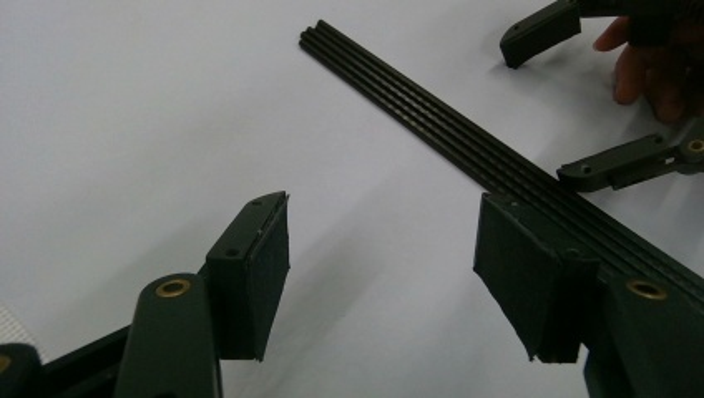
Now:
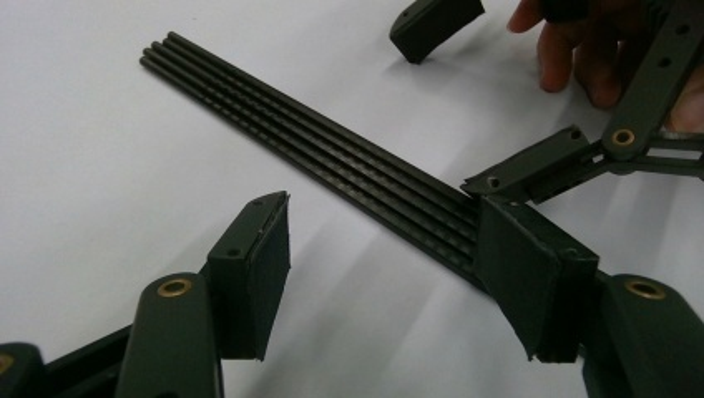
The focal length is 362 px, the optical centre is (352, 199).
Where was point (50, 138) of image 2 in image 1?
[239, 96]
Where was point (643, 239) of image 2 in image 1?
[689, 230]
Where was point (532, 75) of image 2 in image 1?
[607, 88]
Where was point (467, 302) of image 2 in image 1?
hidden
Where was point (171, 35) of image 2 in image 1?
[321, 23]
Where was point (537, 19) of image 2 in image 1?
[621, 41]
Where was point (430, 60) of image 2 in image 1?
[525, 66]
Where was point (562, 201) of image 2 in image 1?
[626, 192]
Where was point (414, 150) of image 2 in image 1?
[511, 138]
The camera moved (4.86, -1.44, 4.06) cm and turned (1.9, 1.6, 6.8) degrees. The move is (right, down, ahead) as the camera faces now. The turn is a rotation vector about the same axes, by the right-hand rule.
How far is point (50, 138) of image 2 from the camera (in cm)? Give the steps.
Same point in image 1: (239, 96)
Lens distortion: small
Without the rotation = (239, 96) rotated by (-1.9, -1.6, -6.8) degrees = (218, 123)
Parallax in x = 218 - 50 = 168 px
Pixels from centre = 218 - 352 = -134 px
Depth = (focal length × move right - pixels from centre × move ahead) / parallax = (362 × 4.86 - (-134) × 4.06) / 168 = (1759.32 - (-544.04)) / 168 = 2303.36 / 168 = 13.7 cm
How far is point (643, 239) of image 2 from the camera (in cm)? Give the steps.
Same point in image 1: (689, 230)
Lens distortion: small
Without the rotation = (689, 230) rotated by (-1.9, -1.6, -6.8) degrees = (673, 203)
Parallax in y = 203 - 239 = -36 px
Pixels from centre = 203 - 199 = 4 px
Depth = (focal length × move down - pixels from centre × move ahead) / parallax = (362 × (-1.44) - 4 × 4.06) / (-36) = (-521.28 - 16.24) / (-36) = -537.52 / (-36) = 14.9 cm
